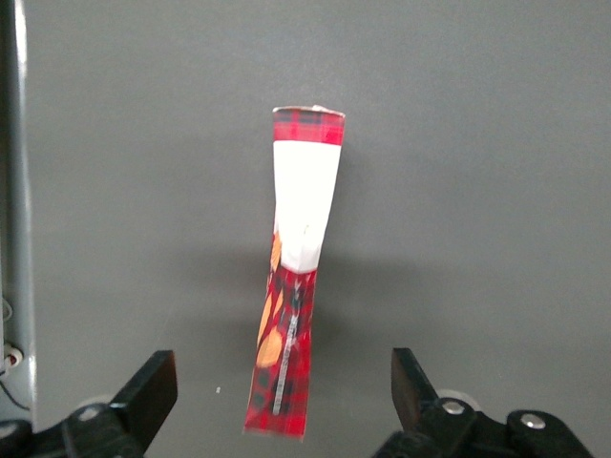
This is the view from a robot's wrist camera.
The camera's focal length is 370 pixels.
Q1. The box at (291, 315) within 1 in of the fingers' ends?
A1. no

